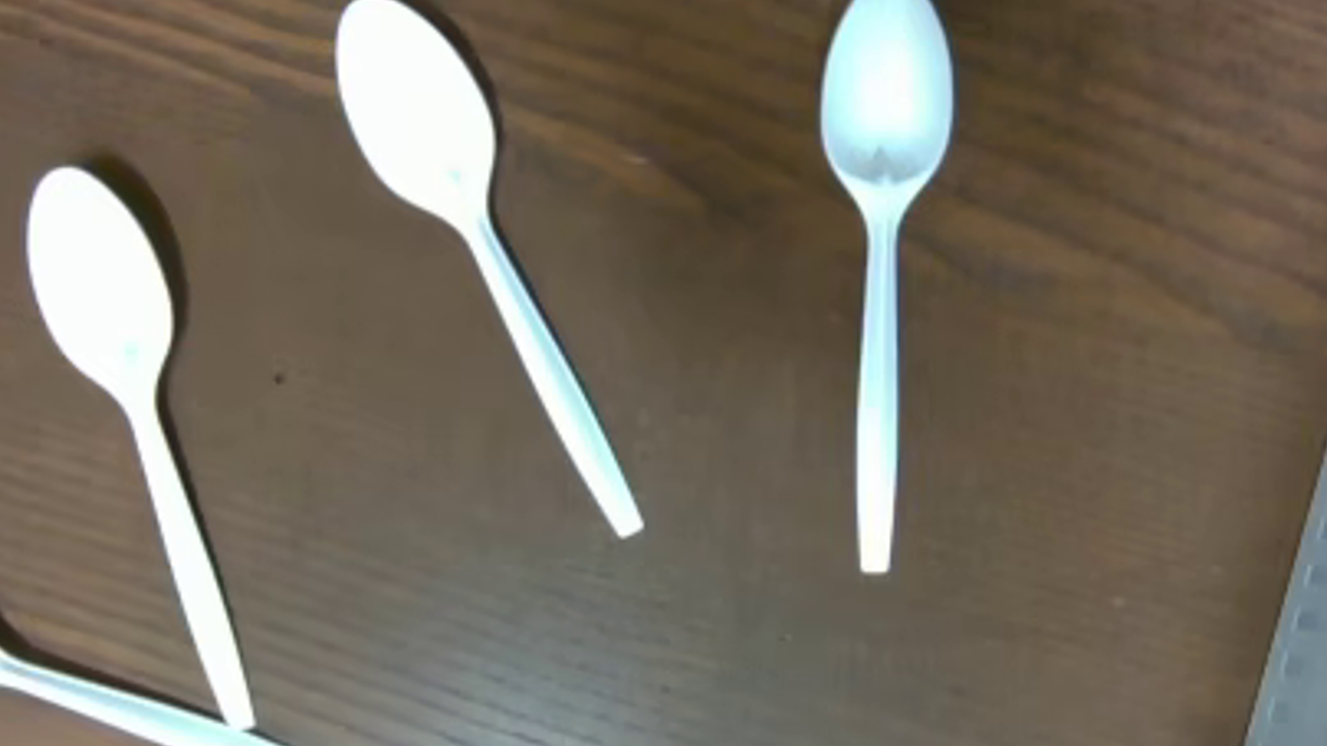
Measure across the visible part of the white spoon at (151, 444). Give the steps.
Real span: about 17.0 cm
Edge pixels: (59, 168), (245, 726)
Span in pixels = sqrt((245 - 59)^2 + (726 - 168)^2) = 588 px
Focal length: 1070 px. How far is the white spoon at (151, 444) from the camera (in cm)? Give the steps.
Depth = focal length * real span / span in pixels = 1070 * 17.0 / 588 = 30.9 cm
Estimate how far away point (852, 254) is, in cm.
31.3
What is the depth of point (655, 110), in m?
0.312
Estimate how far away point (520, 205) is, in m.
0.313
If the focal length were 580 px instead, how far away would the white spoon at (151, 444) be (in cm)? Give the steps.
Depth = focal length * real span / span in pixels = 580 * 17.0 / 588 = 16.8 cm
